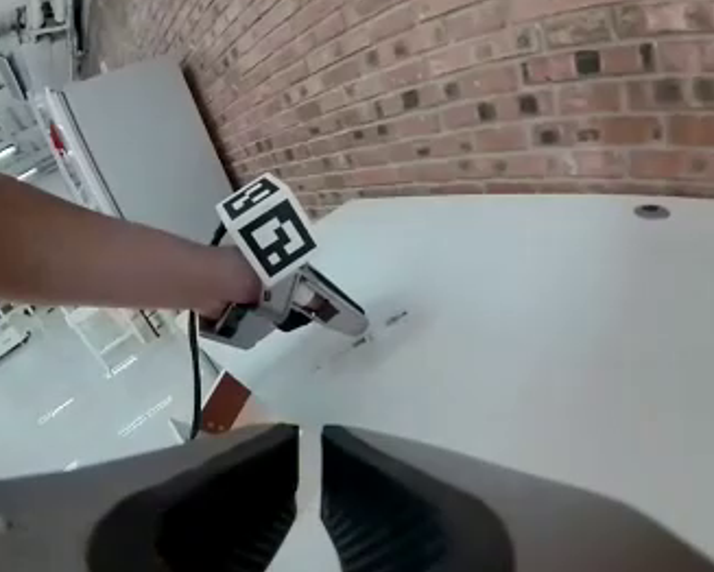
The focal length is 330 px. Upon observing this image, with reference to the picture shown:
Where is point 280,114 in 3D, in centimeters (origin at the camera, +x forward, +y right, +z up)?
(100.7, -24.7, 57.9)

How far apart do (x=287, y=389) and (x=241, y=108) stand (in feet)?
3.777

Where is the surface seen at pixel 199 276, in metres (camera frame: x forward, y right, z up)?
(0.258, -0.132, 0.007)

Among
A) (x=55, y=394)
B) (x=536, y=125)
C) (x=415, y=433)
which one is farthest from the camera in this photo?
(x=55, y=394)

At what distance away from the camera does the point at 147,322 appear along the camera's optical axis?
7.250 feet

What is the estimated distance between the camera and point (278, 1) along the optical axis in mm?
725

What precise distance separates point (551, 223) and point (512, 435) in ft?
1.293

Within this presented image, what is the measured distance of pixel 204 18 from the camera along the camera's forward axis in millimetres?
941

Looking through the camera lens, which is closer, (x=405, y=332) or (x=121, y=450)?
(x=405, y=332)

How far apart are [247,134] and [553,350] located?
127.8 cm

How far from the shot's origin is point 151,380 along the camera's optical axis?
1790 millimetres

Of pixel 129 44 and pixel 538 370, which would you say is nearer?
pixel 538 370

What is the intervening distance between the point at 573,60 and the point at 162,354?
2.475 metres

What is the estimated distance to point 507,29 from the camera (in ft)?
1.588

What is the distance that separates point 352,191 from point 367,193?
0.062m

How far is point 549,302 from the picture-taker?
37.7cm

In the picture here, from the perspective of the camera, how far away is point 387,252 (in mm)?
619

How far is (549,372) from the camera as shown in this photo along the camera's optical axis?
300 millimetres

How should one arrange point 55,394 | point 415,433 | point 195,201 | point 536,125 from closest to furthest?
point 415,433
point 536,125
point 195,201
point 55,394

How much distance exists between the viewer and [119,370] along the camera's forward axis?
78.91 inches

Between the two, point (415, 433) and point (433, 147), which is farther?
point (433, 147)

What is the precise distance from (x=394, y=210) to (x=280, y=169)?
0.612m

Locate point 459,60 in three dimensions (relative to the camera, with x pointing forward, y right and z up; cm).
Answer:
(57.5, 21.8, 44.6)
